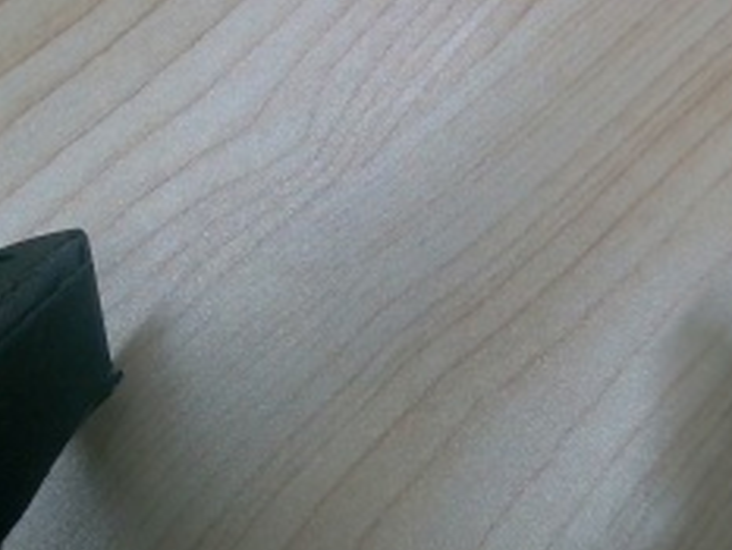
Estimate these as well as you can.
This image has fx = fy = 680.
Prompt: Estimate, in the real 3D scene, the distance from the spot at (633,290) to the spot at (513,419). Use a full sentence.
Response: The distance from the spot at (633,290) to the spot at (513,419) is 2.7 centimeters.

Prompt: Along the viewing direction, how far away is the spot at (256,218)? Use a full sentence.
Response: The range from the camera to the spot at (256,218) is 10.6 centimeters.

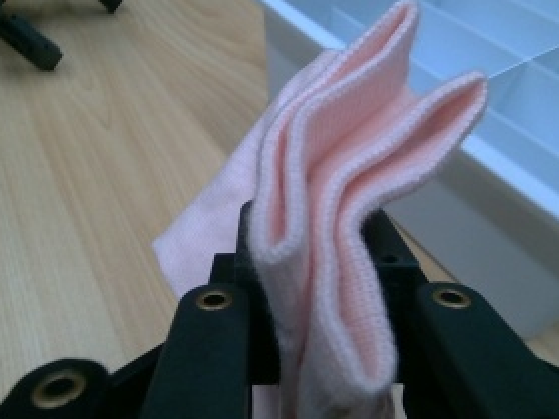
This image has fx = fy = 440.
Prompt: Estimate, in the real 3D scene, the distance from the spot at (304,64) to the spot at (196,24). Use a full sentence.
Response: The distance from the spot at (304,64) to the spot at (196,24) is 18.5 centimeters.

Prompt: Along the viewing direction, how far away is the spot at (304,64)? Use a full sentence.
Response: The range from the camera to the spot at (304,64) is 23.4 centimeters.

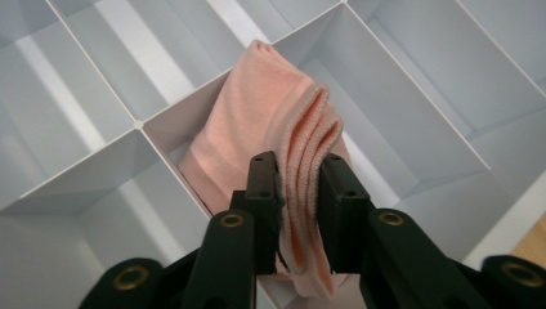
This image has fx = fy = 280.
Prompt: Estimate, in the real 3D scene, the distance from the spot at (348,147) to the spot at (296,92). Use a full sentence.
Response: The distance from the spot at (348,147) to the spot at (296,92) is 9.3 centimeters.

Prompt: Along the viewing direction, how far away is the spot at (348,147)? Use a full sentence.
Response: The range from the camera to the spot at (348,147) is 17.9 centimeters.

